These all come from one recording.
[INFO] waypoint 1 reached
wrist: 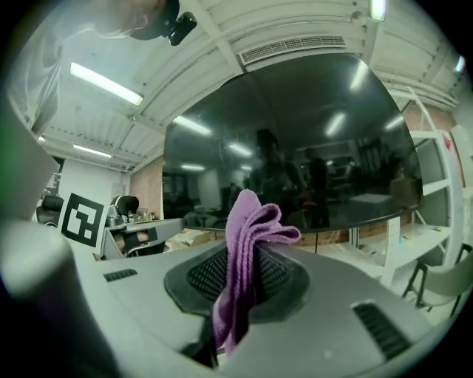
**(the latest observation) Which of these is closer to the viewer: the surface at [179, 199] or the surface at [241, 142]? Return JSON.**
{"result": "surface at [241, 142]"}

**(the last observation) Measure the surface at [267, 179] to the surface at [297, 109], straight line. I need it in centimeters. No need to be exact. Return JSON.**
{"result_cm": 26}

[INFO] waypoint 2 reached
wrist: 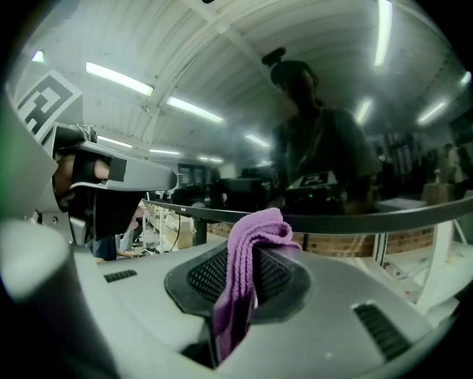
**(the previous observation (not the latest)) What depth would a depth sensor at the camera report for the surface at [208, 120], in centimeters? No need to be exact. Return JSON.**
{"result_cm": 47}

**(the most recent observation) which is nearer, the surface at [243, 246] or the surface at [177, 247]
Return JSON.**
{"result": "surface at [243, 246]"}

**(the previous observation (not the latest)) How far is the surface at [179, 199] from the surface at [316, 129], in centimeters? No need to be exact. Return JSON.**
{"result_cm": 65}

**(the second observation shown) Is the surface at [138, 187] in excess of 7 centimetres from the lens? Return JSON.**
{"result": true}

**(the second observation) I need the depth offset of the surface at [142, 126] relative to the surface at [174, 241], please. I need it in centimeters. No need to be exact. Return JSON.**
{"result_cm": 147}

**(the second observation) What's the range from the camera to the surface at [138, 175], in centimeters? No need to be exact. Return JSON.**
{"result_cm": 8}

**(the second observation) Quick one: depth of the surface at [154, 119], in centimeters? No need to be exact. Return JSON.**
{"result_cm": 208}

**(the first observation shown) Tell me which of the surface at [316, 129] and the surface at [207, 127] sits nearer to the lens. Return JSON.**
{"result": "surface at [316, 129]"}

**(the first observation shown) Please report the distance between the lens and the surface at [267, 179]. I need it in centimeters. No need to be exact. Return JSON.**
{"result_cm": 35}

